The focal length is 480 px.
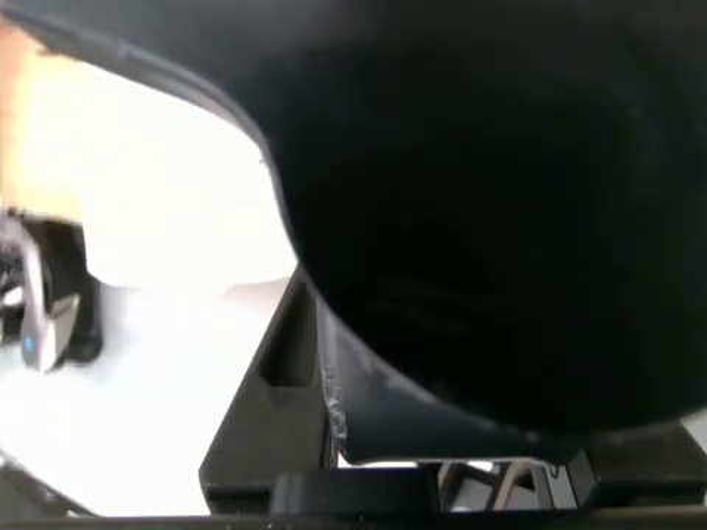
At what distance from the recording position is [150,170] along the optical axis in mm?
400

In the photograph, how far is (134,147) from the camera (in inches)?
15.28

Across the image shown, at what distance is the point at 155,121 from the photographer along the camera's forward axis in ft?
1.30

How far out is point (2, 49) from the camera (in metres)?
0.75

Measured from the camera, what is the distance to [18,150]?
79.0 cm

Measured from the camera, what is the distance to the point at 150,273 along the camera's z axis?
40.2cm

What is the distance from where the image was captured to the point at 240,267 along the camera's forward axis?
1.367ft

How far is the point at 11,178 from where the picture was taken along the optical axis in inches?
31.23

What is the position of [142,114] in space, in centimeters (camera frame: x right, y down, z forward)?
(-16.8, -12.0, 38.9)

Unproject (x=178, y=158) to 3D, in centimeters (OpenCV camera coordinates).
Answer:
(-14.9, -9.1, 41.7)

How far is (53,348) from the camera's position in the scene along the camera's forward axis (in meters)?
1.62
